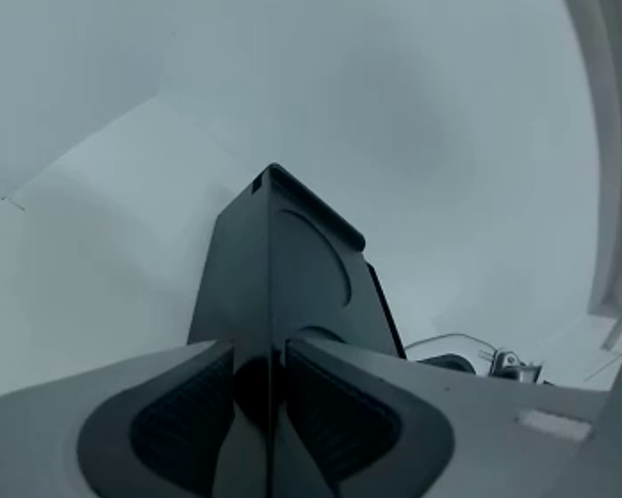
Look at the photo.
At what distance from the camera does pixel (47, 365) appear? Use inches.
Answer: 3.2 inches.
camera to pixel (498, 238) distance pls
Use inches.
Answer: 19.7 inches.
Assess if pixel (49, 197) is at a larger distance from the camera than pixel (34, 300). Return a boolean.
Answer: True
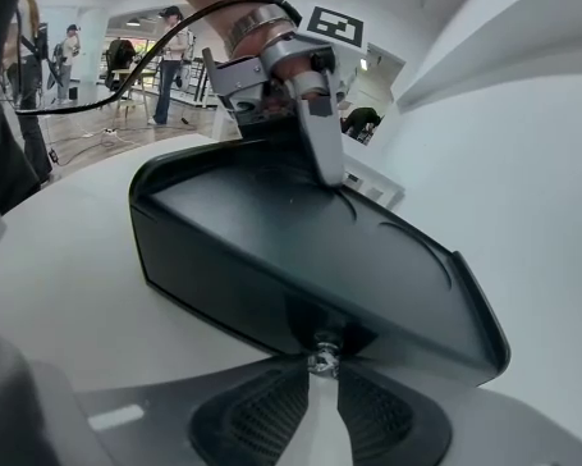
At what distance from the camera does pixel (415, 365) appear? Use inches.
Answer: 3.3 inches.
camera to pixel (461, 124) distance pls
Use inches.
Answer: 21.7 inches.
Assess if pixel (420, 380) is at a larger distance from the camera than pixel (196, 297). Return a boolean.
Answer: False
